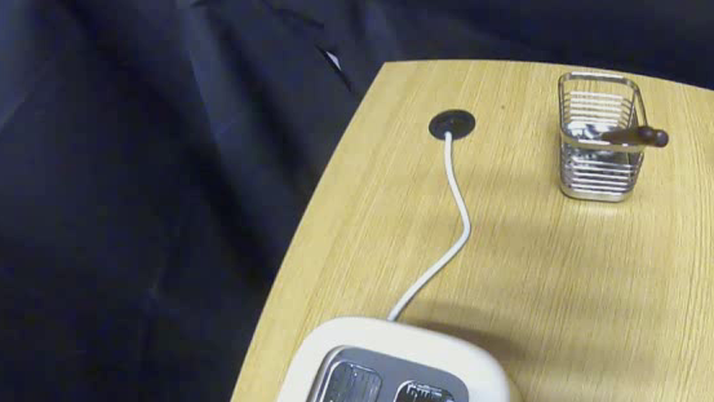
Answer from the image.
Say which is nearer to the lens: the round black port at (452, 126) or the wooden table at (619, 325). the wooden table
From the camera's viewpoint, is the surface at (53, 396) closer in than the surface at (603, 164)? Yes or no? no
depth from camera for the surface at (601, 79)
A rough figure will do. 345 mm
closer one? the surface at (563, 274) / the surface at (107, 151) the surface at (563, 274)
